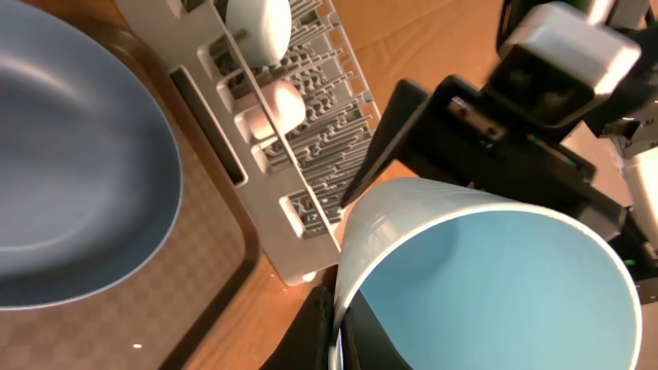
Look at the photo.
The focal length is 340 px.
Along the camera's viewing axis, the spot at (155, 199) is 28.5 cm out.
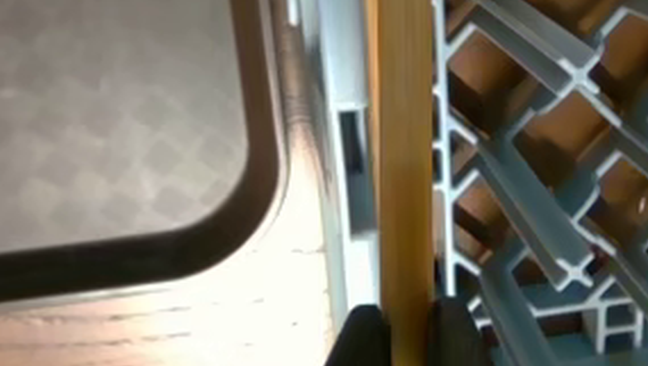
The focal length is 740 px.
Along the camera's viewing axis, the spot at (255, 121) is 25.8 cm out.
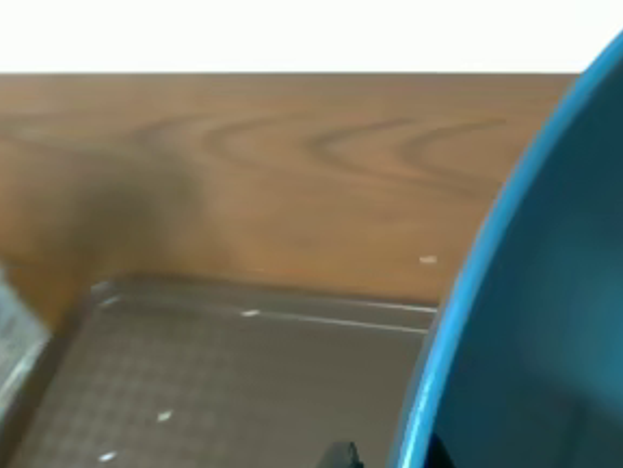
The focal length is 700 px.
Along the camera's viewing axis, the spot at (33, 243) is 68.9 cm out.
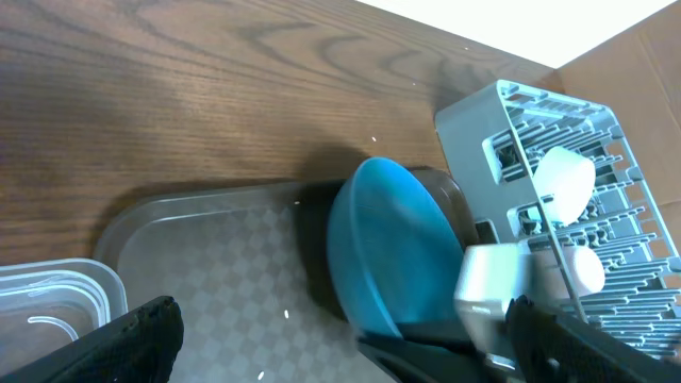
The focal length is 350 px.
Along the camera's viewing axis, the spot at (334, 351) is 30.3 cm out.
